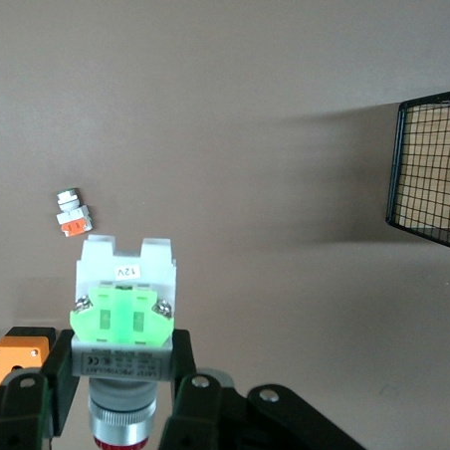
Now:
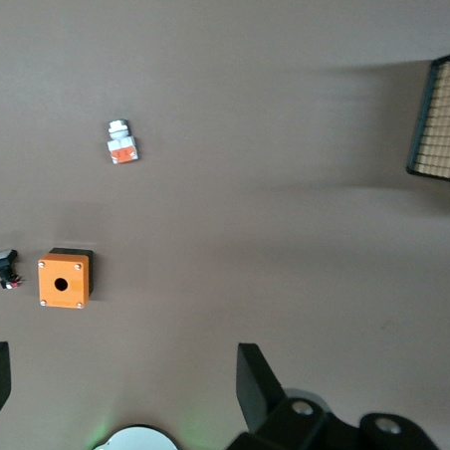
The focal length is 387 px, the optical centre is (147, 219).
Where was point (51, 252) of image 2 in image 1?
[8, 334]
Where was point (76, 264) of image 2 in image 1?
[32, 350]
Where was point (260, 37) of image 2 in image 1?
[211, 91]
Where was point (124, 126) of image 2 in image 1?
[74, 197]
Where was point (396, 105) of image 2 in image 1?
[367, 152]
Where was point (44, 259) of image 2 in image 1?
out of view
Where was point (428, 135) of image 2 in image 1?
[405, 184]
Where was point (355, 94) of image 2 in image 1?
[321, 143]
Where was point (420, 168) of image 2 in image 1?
[401, 221]
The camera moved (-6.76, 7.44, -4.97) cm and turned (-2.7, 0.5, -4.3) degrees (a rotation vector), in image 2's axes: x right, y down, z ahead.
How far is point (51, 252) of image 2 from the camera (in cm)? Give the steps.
In image 1: (8, 334)
Lens distortion: small
Without the rotation = (8, 334) rotated by (2.7, -0.5, 4.3) degrees = (-2, 304)
Parallax in x = -2 − 51 = -53 px
Pixels from centre = -2 − 147 = -149 px
Depth = (focal length × move right − pixels from centre × move ahead) ÷ parallax = (387 × (-6.76) − (-149) × (-4.97)) ÷ (-53) = (-2616.12 − 740.53) ÷ (-53) = -3356.65 ÷ (-53) = 63.3 cm
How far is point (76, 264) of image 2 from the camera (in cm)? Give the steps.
In image 1: (32, 350)
Lens distortion: small
Without the rotation = (32, 350) rotated by (2.7, -0.5, 4.3) degrees = (21, 321)
Parallax in y = 321 − 264 = 57 px
Pixels from centre = 321 − 219 = 102 px
Depth = (focal length × move down − pixels from centre × move ahead) ÷ parallax = (387 × 7.44 − 102 × (-4.97)) ÷ 57 = (2879.28 − (-506.94)) ÷ 57 = 3386.22 ÷ 57 = 59.4 cm
